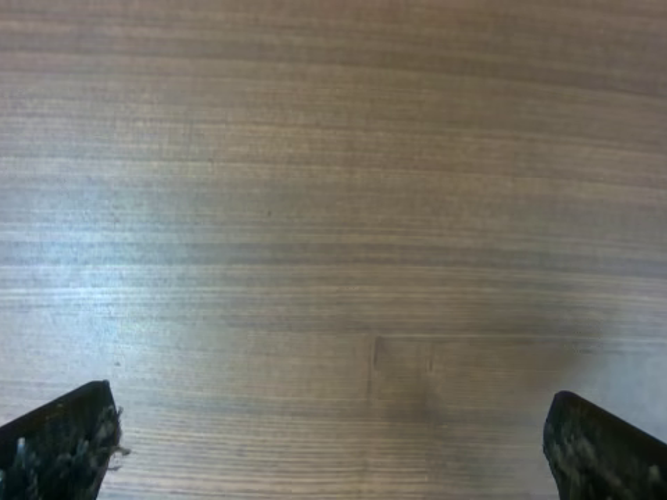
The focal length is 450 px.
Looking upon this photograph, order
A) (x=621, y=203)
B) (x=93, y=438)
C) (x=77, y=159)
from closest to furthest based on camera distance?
1. (x=93, y=438)
2. (x=77, y=159)
3. (x=621, y=203)

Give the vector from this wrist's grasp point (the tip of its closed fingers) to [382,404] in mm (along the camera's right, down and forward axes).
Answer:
(31, 63, 185)

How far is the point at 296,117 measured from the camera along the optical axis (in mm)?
305

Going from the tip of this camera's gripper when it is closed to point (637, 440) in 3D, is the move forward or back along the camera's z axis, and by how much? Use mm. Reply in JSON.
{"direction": "back", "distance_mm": 25}

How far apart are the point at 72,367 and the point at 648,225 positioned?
1.281 ft

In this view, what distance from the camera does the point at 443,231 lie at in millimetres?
300

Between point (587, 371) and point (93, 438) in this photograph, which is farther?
point (587, 371)

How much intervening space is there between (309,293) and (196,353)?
7.8 cm

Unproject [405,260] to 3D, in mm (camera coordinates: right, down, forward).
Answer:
(47, 7, 296)

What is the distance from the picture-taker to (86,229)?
28.4cm

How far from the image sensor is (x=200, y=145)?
29.8 cm

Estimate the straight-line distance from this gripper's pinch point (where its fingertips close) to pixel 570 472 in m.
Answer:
0.048

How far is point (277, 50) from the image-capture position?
312 mm

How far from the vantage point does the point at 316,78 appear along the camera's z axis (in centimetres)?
31.0

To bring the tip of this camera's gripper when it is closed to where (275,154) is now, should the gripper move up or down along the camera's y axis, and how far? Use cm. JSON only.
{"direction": "up", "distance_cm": 9.7}

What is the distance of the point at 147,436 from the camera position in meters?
0.268

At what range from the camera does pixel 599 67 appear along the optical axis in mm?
328

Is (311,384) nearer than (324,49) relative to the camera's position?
Yes

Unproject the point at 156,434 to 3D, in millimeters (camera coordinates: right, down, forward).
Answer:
(-106, 110, 269)

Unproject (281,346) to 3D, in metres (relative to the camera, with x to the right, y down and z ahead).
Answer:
(-0.032, 0.060, 0.282)

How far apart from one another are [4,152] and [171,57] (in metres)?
0.123

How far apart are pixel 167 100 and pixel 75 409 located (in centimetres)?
26.3

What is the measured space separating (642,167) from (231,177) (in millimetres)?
289

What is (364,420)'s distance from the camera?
278 mm

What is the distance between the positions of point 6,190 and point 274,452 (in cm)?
23.5

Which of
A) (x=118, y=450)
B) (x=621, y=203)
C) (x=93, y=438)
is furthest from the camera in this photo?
(x=621, y=203)
